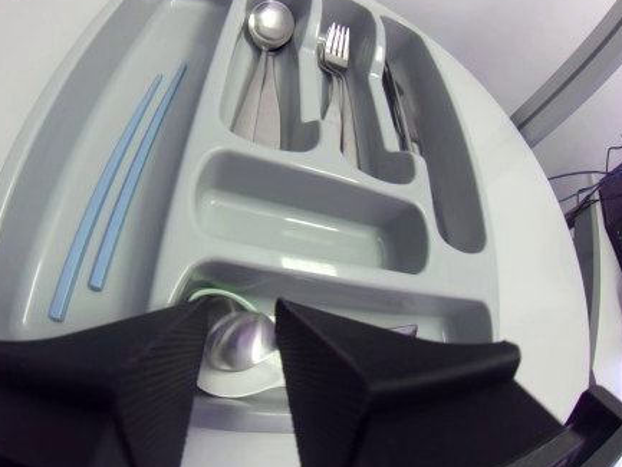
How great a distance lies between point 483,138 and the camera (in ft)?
1.231

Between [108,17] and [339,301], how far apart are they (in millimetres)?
217

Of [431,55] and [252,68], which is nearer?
[252,68]

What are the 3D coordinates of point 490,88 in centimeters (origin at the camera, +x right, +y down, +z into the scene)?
(47.2, -34.8, 67.8)

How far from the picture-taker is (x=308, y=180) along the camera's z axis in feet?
0.530

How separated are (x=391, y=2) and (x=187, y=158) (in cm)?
59.7

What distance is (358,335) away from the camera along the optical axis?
0.070 m

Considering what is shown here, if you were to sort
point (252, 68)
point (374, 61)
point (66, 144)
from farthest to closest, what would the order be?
1. point (374, 61)
2. point (252, 68)
3. point (66, 144)

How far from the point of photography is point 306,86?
0.719 ft

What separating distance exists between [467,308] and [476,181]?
3.55 inches

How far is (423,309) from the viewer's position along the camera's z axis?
0.187 m

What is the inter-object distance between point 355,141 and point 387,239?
0.287 ft

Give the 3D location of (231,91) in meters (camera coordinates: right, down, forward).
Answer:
(-0.054, -0.103, 0.216)

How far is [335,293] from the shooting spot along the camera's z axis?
0.516ft

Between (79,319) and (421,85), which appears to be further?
(421,85)

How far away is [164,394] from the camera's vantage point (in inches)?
2.27

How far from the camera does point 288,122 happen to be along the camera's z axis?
0.705 ft

